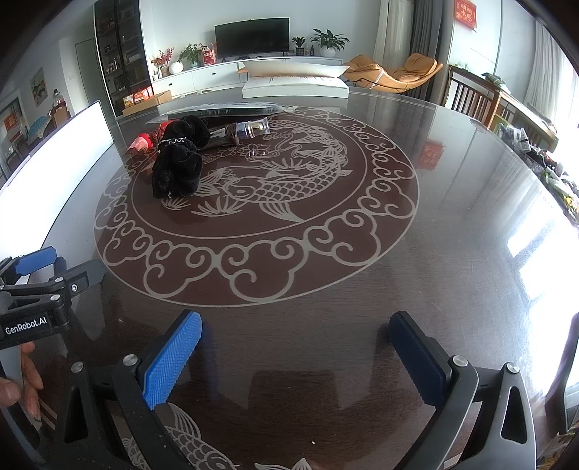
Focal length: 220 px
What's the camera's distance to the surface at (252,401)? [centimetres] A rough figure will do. 9
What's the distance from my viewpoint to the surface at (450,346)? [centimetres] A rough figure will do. 10
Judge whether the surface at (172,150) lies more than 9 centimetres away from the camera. yes
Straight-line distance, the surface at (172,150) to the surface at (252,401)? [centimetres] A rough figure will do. 20
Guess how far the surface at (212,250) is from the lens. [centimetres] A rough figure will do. 14
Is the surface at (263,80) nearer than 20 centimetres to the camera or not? no
